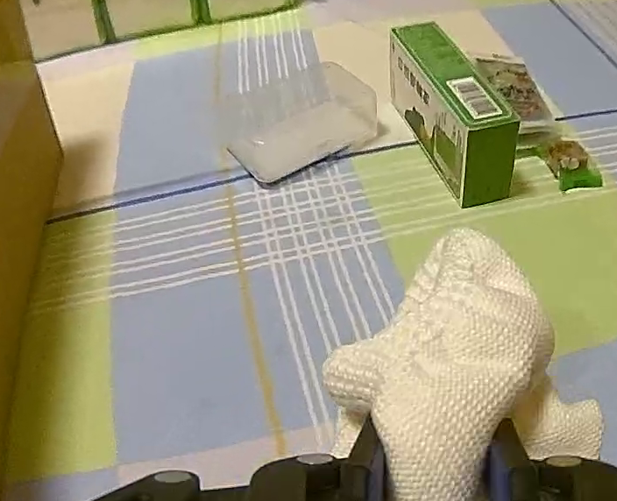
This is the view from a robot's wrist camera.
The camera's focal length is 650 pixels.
nearer to lens (the white sock near column 452, row 363 / the surface at column 117, row 0):
The white sock near column 452, row 363.
the surface at column 287, row 24 distance from the white sock near column 452, row 363:
449 millimetres.
the surface at column 3, row 379 range from camera:
284 millimetres.
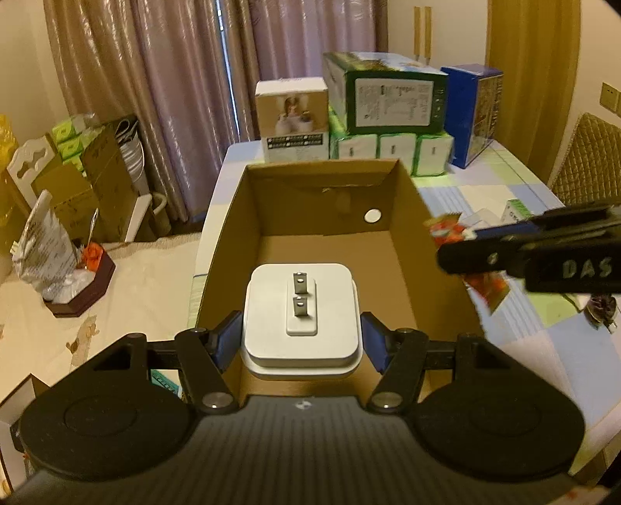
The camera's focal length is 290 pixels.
nearer to lens (the surface at column 104, row 228 / the white plug adapter near column 301, row 317):
The white plug adapter near column 301, row 317.
the white plug adapter near column 301, row 317 distance from the open brown cardboard box near column 408, row 218:
268 millimetres.
the surface at column 355, row 235 range from camera:
453 millimetres.
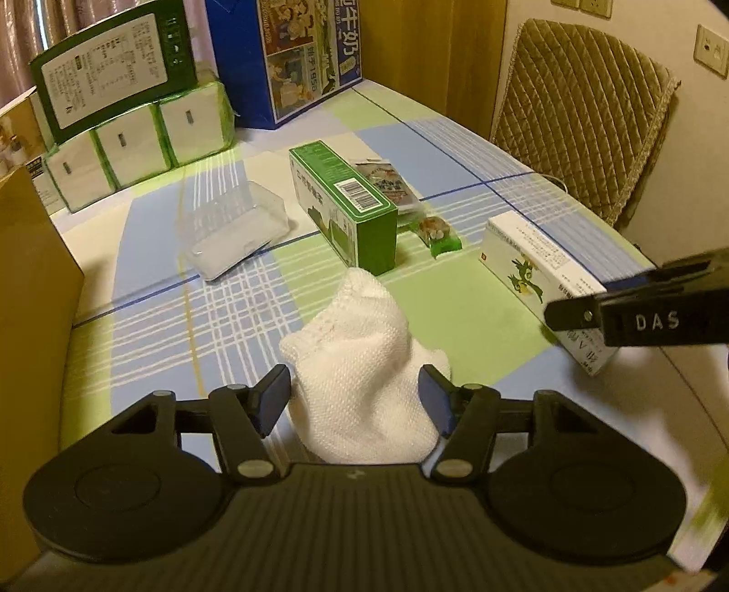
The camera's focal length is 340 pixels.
nearer to lens (the small green-wrapped snack near column 440, row 232 / the green-and-blue checked tablecloth near column 150, row 327):
The green-and-blue checked tablecloth.
the small green-wrapped snack near column 440, row 232 distance from the blue milk carton case near column 305, row 58:
366 millimetres.
the silver sachet near column 388, row 182 range from camera:
283 millimetres.
